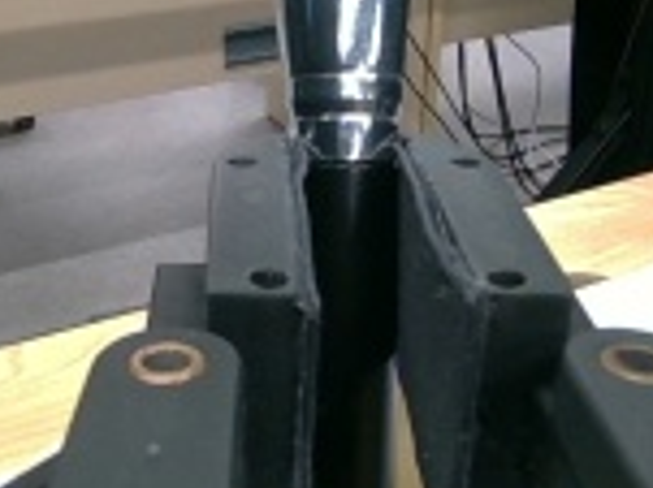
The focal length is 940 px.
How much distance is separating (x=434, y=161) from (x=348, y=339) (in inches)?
0.81

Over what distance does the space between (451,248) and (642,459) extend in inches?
1.08

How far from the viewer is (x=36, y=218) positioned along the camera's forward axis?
1707mm

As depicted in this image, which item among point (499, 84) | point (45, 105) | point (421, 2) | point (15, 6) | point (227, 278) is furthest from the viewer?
point (499, 84)

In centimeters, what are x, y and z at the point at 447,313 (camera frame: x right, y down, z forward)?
(1.0, 0.6, 8.3)

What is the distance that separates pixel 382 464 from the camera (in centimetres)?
10.1

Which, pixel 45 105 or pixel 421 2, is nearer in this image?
pixel 45 105

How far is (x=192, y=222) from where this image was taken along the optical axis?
1.719 m

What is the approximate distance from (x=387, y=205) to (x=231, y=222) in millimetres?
20

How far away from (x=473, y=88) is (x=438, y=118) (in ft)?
0.533

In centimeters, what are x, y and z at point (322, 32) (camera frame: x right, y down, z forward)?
(-0.1, -2.2, 9.5)

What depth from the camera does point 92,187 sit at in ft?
6.011

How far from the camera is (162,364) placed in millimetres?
73

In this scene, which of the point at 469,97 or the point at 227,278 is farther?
the point at 469,97

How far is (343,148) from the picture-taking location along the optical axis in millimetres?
98

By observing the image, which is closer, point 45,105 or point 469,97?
point 45,105

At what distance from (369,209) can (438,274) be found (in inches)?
0.67

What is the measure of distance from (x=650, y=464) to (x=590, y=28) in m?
1.473

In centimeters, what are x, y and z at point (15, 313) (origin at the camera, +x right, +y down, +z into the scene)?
(-48.6, 10.7, 144.2)

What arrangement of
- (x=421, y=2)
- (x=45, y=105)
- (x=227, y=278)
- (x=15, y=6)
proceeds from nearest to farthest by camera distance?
(x=227, y=278) < (x=15, y=6) < (x=45, y=105) < (x=421, y=2)

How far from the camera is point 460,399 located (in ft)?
0.264

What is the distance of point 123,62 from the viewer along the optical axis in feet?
4.464

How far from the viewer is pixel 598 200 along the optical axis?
51.6 cm
